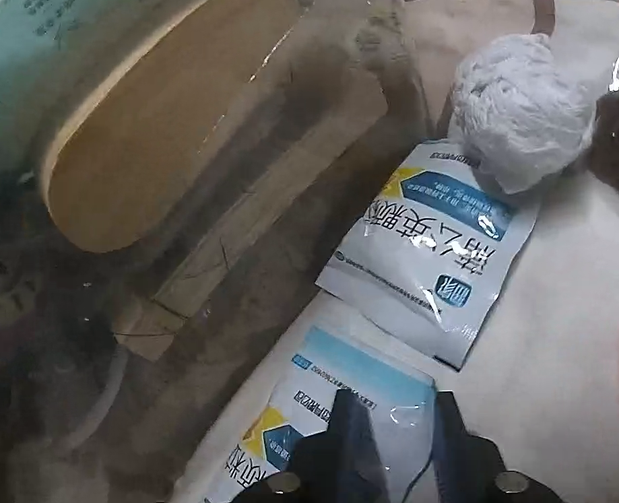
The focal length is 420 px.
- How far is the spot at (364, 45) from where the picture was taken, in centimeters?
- Estimated at 12.0 centimeters.
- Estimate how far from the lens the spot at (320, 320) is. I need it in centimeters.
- Roughly 14.8 centimeters.
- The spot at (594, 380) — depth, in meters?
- 0.086 meters or so.
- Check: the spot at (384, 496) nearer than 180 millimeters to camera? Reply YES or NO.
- YES
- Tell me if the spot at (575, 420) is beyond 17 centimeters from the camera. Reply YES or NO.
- NO
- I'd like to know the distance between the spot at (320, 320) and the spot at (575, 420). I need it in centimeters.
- I get 9.2 centimeters.
